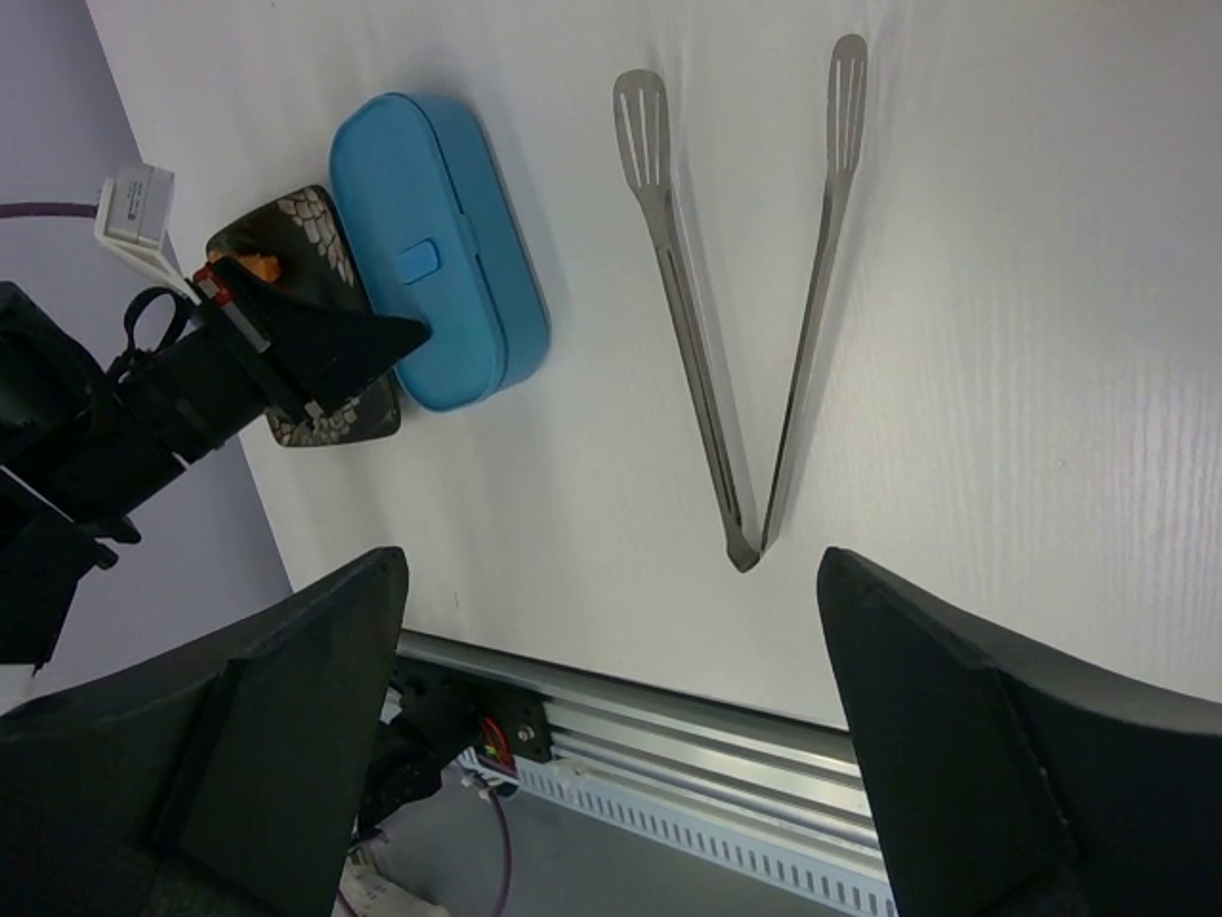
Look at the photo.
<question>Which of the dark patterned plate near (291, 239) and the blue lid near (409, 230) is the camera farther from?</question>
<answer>The dark patterned plate is the farther one.</answer>
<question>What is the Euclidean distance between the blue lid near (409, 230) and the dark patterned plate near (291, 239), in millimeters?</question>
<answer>About 187 millimeters.</answer>
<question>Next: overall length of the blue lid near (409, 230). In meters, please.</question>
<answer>0.186 meters end to end.</answer>
